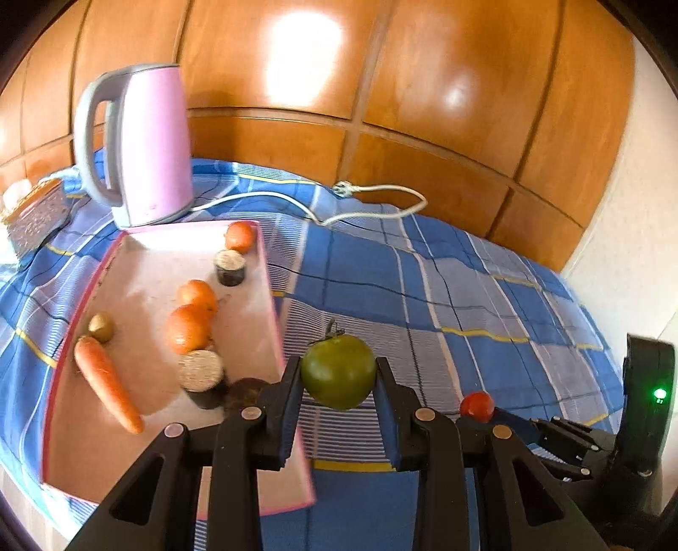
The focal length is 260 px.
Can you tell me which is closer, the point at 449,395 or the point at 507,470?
the point at 507,470

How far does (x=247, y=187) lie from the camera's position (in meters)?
0.451

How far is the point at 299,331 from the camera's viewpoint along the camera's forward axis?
232mm

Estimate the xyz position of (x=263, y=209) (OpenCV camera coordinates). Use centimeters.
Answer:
(-11.0, -13.0, 36.7)

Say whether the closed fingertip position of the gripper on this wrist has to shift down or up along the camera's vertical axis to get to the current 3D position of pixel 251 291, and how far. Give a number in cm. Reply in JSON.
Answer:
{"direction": "up", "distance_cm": 3.9}

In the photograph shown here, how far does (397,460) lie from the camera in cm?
6.5

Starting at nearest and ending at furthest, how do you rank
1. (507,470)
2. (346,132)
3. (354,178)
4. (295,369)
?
(507,470), (295,369), (346,132), (354,178)

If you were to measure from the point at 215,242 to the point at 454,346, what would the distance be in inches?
12.04

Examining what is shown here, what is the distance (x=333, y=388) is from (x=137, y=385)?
161 millimetres

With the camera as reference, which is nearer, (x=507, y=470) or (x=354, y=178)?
(x=507, y=470)

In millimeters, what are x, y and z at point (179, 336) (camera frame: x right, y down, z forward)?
(-112, 29, 159)

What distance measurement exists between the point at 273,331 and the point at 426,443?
0.145 m

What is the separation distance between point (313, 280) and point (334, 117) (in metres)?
0.335

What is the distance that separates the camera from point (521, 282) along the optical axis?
43.3cm

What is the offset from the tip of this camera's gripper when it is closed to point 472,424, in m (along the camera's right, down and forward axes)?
(0.094, 0.054, 0.016)

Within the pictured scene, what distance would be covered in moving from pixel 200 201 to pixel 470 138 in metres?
0.527

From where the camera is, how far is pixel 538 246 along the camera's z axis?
0.565 m

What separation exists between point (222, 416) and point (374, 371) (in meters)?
0.118

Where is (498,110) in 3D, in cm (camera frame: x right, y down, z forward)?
(33.3, -38.1, 35.6)

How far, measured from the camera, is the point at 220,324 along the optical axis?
21.2cm

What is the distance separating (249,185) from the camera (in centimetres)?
45.0

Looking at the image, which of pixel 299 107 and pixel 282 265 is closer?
pixel 282 265

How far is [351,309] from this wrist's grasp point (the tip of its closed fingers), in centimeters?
14.6

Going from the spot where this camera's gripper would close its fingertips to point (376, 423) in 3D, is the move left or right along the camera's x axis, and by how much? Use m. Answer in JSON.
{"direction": "right", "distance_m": 0.031}

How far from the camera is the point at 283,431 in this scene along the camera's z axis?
74 mm

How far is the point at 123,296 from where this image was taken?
201 millimetres

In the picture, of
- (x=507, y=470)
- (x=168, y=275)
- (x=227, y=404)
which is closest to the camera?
(x=507, y=470)
